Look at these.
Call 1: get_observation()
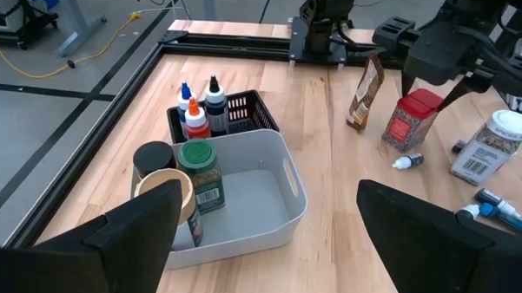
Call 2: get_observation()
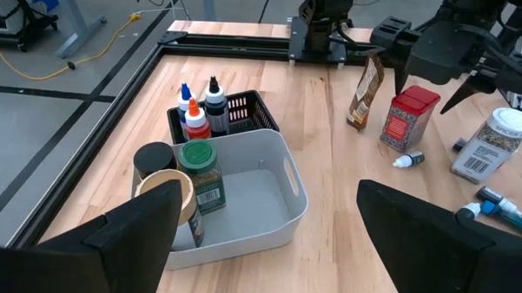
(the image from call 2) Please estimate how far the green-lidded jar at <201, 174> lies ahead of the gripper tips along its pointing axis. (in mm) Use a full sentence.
The forward distance from the fingertips along the tool axis to the green-lidded jar at <201, 174> is 190 mm.
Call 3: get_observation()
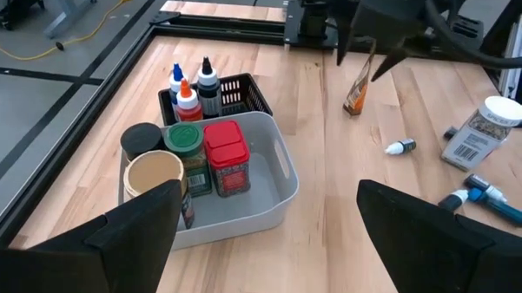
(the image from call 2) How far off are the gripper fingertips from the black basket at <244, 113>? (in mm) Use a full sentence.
The Euclidean distance from the gripper fingertips to the black basket at <244, 113> is 400 mm.
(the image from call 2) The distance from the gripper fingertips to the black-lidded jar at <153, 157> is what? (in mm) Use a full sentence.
The black-lidded jar at <153, 157> is located 228 mm from the end effector's fingertips.
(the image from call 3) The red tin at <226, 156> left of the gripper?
yes
